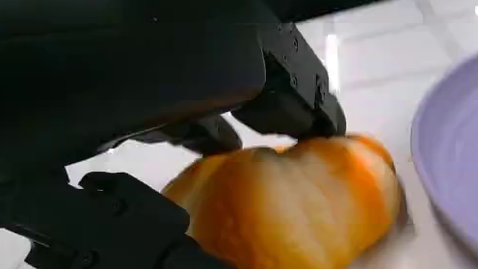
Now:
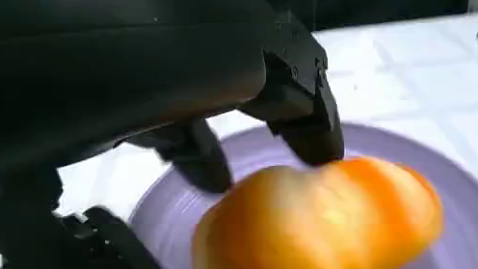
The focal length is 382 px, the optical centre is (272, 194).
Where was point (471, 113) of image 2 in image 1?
out of view
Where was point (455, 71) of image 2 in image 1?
out of view
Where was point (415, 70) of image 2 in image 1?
out of view
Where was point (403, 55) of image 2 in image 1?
out of view
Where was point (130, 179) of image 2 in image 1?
[369, 115]
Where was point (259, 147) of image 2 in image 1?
out of view
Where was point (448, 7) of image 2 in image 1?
out of view
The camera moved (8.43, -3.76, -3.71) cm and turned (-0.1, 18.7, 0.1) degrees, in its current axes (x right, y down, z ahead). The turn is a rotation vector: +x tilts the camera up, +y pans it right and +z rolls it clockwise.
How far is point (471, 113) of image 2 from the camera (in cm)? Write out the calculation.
In image 1: out of view, so can't triangulate
Depth by eye ≈ 30.4 cm
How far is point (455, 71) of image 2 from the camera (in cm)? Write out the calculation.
In image 1: out of view, so can't triangulate
Depth by eye ≈ 35.9 cm
